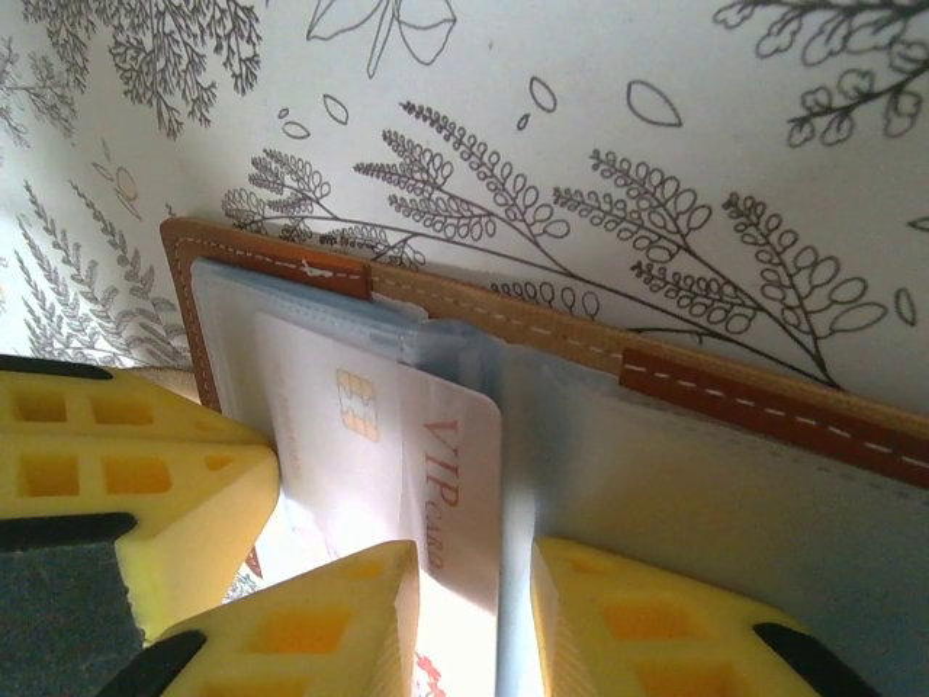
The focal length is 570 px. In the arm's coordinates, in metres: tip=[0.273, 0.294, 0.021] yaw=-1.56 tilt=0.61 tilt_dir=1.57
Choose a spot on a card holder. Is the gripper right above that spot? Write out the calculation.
Card holder: pixel (799, 519)
Going straight down, the gripper lands at: (476, 563)
Gap right in the image ~ 0.041 m
Gap up in the image ~ 0.026 m
Image right, in the arm's axes = (cos(yaw), sin(yaw)) = (cos(-1.56), sin(-1.56)) = (0.011, -1.000)
Image up, in the arm's axes = (-sin(yaw), cos(yaw)) = (1.000, 0.011)
Move = gap right * image right + gap up * image up = 0.041 * (0.011, -1.000) + 0.026 * (1.000, 0.011) = (0.026, -0.041) m
New position = tip + move = (0.273, 0.294) + (0.026, -0.041) = (0.299, 0.253) m
Length of the move = sqrt(0.026**2 + (-0.041)**2) = 0.049 m
Lined up (within 0.02 m)? 0.049 >= 0.02, so no
